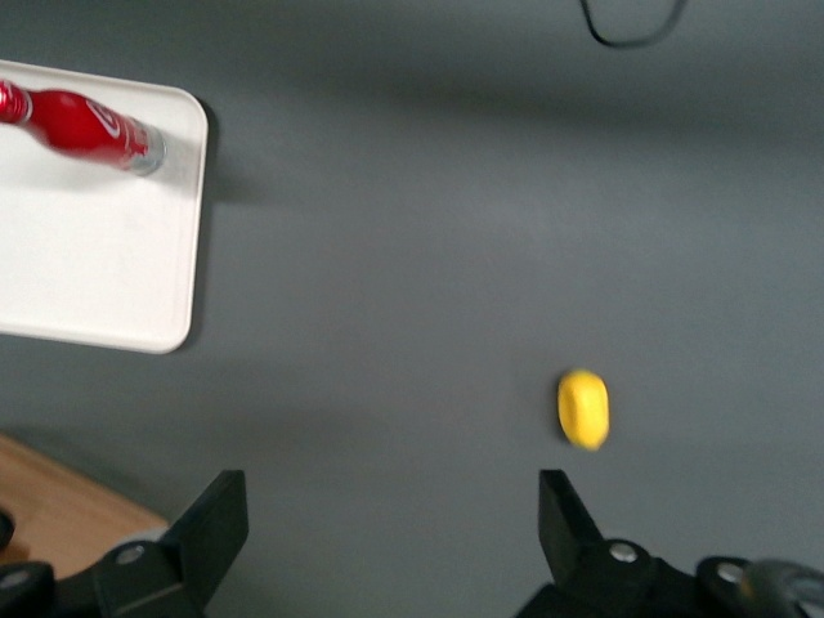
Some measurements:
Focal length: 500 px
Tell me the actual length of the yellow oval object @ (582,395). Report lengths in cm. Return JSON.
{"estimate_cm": 8.3}

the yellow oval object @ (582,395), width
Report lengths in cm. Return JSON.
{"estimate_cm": 4.9}

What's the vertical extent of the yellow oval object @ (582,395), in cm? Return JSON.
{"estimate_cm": 4.4}

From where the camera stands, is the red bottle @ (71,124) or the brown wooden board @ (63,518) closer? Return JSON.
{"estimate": "red bottle"}

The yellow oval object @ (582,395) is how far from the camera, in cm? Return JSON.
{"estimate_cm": 52.0}

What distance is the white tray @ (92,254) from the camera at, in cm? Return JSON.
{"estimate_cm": 50.6}

